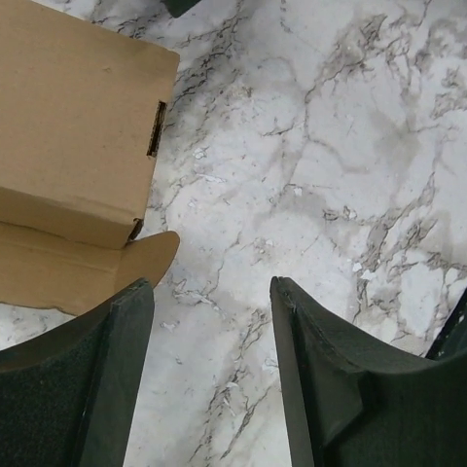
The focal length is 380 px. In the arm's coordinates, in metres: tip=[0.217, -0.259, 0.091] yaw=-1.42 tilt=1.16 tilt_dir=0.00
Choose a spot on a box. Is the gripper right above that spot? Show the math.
Box: at (42, 104)
Spot straight below the gripper: (171, 304)
Gap right in the picture ≈ -0.071 m
Gap up in the picture ≈ 0.078 m
Picture right, in the arm's axes = (cos(yaw), sin(yaw)) = (cos(-1.42), sin(-1.42)) = (0.150, -0.989)
Picture up, in the arm's axes = (-sin(yaw), cos(yaw)) = (0.989, 0.150)
Move = gap right × picture right + gap up × picture up = -0.071 × (0.150, -0.989) + 0.078 × (0.989, 0.150) = (0.066, 0.082) m
Target = tip + move = (0.217, -0.259) + (0.066, 0.082) = (0.283, -0.177) m
Distance to move = √(0.066² + 0.082²) = 0.105 m
Lined up (within 0.02 m)? 0.105 ≥ 0.02, so no
